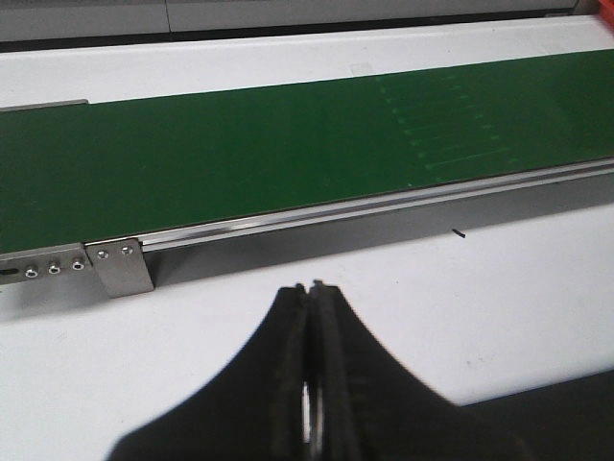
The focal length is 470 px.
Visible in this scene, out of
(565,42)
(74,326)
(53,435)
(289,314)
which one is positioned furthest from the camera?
(565,42)

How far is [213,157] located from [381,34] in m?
0.380

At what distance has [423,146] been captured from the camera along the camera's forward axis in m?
0.406

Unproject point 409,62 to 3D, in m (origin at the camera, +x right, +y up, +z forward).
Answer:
(0.131, 0.189, 0.611)

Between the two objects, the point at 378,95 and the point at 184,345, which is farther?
the point at 378,95

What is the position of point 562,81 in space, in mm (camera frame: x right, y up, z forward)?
(259, 130, 482)

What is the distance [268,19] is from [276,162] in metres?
0.320

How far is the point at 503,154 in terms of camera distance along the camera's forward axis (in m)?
0.406

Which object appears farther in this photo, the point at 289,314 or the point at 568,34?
the point at 568,34

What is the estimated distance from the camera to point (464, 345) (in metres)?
0.367

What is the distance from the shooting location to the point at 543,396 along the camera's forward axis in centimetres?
34.6

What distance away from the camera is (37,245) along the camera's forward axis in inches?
12.48

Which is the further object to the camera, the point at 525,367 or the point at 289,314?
the point at 525,367

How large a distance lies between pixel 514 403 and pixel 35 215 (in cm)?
36.6

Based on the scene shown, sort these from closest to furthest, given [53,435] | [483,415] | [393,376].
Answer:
[393,376]
[53,435]
[483,415]

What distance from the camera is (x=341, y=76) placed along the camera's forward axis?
58.2 cm

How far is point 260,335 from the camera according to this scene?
3.64 inches

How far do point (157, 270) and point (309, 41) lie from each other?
382mm

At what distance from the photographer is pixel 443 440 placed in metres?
0.060

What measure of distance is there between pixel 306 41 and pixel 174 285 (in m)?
0.389

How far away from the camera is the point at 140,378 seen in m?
0.334

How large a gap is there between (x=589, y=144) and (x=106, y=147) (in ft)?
1.357

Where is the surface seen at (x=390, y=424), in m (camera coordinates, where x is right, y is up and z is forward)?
(0.011, -0.029, 0.064)
